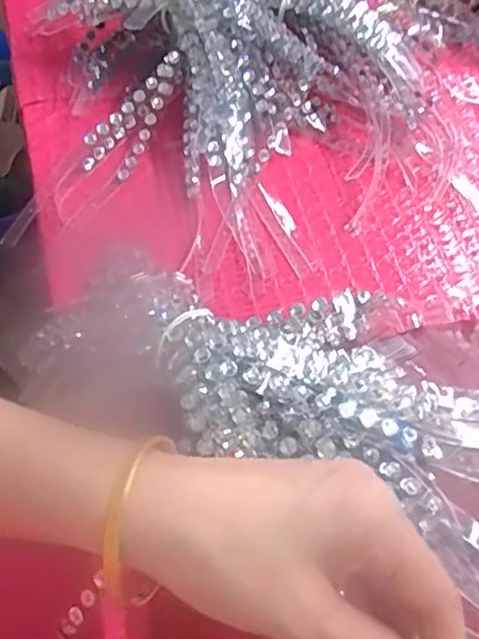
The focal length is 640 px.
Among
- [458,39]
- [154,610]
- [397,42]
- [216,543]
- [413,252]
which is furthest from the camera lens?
[458,39]

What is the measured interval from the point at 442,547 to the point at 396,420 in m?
0.06

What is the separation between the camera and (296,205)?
0.44 metres

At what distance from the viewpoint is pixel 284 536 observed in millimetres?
190

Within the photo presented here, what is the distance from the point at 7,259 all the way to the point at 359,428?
3.876 feet

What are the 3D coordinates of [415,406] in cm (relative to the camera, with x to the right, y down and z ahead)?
(9.0, 4.4, 32.9)

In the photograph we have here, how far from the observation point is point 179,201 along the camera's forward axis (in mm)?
438

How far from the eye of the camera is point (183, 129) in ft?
1.52

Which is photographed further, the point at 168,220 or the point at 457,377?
the point at 168,220

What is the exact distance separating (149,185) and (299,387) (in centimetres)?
21.0

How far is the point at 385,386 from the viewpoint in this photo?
331 mm

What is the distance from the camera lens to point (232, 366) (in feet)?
0.96

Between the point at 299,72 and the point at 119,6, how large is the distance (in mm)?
142

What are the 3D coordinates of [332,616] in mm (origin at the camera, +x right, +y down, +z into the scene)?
(28, 88, 194)

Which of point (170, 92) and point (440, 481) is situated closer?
point (440, 481)

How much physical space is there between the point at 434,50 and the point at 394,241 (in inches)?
8.08

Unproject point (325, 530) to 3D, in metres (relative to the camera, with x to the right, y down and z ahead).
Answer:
(0.025, 0.062, 0.191)

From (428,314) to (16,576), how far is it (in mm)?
326

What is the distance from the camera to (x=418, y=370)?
355 mm

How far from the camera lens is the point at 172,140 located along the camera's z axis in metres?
0.46

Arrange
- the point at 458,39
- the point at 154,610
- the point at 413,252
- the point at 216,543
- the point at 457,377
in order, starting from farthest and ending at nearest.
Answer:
the point at 458,39 → the point at 413,252 → the point at 457,377 → the point at 154,610 → the point at 216,543

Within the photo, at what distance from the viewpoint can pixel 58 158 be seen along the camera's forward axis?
1.496 feet

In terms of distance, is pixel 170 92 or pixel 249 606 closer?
pixel 249 606
